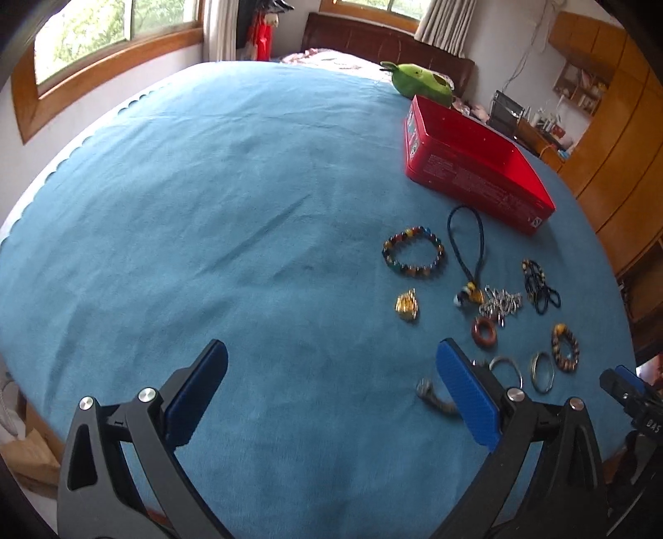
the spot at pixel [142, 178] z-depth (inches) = 9.0
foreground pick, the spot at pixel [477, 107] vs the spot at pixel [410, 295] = spot at pixel [410, 295]
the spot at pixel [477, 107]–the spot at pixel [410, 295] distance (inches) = 120.3
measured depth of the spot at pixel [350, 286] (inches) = 8.2
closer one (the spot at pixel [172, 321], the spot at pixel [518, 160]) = spot at pixel [172, 321]
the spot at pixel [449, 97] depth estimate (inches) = 20.4
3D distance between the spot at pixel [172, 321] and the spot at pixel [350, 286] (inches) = 5.7
